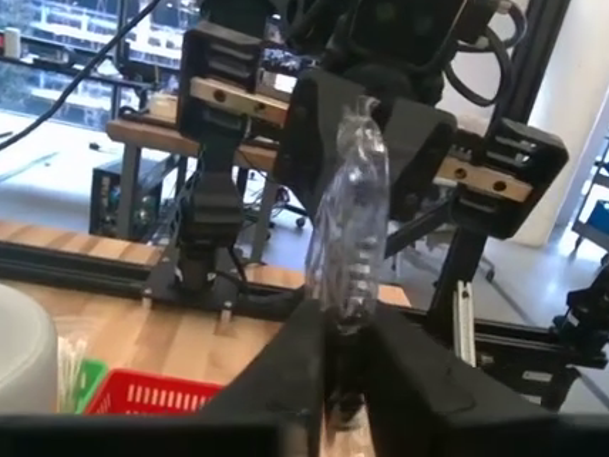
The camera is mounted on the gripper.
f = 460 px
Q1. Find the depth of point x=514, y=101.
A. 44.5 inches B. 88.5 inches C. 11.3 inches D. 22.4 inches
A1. D

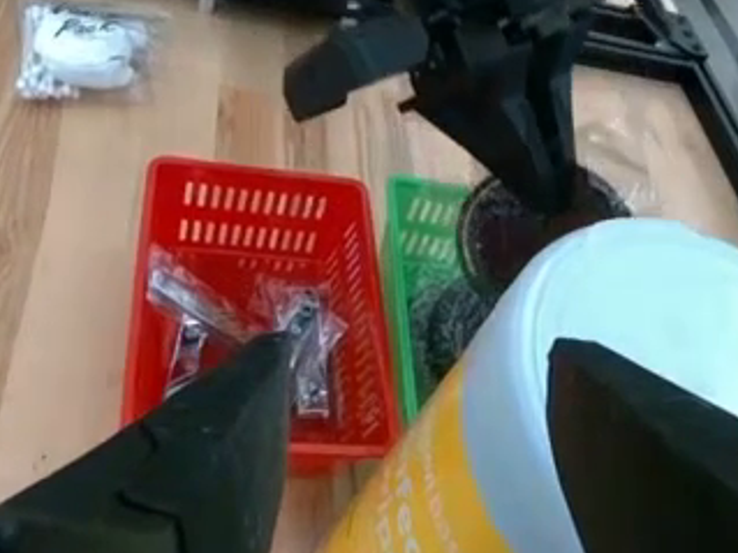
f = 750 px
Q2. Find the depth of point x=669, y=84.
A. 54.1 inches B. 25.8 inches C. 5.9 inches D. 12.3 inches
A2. B

